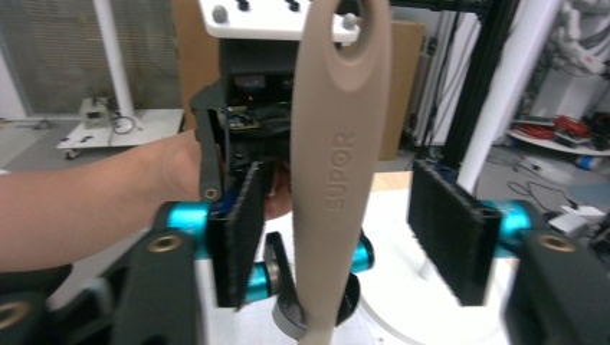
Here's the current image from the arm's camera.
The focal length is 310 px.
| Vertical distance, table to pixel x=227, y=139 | 268 millimetres |
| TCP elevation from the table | 276 millimetres |
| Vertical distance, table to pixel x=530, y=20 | 323 millimetres |
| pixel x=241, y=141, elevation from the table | 266 millimetres |
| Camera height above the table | 337 millimetres |
